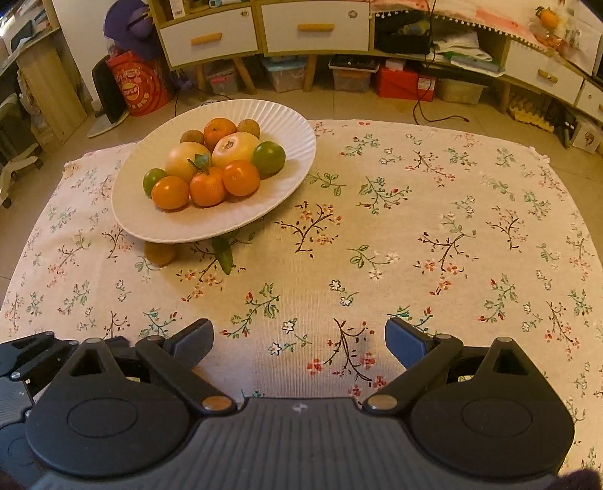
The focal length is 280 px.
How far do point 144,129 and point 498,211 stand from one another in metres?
1.244

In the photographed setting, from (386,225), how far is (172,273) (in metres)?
0.191

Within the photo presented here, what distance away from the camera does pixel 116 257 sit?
0.243 m

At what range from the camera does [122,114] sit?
106.6cm

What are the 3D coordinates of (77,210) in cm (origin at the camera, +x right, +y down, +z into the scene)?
(-28.7, -5.9, 27.6)

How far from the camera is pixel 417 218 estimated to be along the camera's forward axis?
0.233 m

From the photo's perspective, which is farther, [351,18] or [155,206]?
[351,18]

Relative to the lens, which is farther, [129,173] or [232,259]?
[129,173]

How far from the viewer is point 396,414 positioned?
0.166 ft

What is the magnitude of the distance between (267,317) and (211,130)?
0.203 metres

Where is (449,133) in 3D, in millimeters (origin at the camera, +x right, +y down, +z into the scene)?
(195, -160, 303)

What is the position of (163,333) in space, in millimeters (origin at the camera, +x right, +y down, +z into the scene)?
(-109, 62, 201)

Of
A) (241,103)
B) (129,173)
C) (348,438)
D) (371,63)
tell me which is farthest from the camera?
(371,63)

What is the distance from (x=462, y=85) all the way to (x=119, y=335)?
4.177 ft

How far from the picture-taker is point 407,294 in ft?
0.648

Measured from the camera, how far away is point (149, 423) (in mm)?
42

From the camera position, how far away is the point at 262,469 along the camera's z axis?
0.036 m

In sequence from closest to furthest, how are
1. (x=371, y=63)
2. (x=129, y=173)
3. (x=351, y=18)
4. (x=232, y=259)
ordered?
(x=232, y=259)
(x=129, y=173)
(x=351, y=18)
(x=371, y=63)

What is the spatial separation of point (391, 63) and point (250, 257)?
3.303 feet

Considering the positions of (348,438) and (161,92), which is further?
(161,92)

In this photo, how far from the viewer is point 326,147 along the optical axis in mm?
290

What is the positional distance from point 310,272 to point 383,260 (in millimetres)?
59

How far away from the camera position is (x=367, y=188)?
25.5 cm
